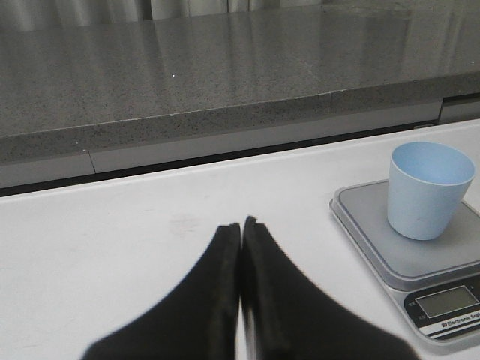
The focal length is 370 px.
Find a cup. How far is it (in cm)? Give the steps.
Location: (421, 202)
Opposite edges: (425, 239), (435, 143)
Span in the image = √((435 - 425)² + (239 - 143)²) = 97 px
Real span ≈ 9.9 cm
Distance = focal length × real span / span in the image = 370 × 9.9 / 97 = 37.8 cm
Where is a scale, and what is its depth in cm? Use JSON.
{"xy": [430, 277], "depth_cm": 34.9}
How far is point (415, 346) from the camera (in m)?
0.328
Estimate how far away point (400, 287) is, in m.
0.353
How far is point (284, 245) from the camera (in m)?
0.438
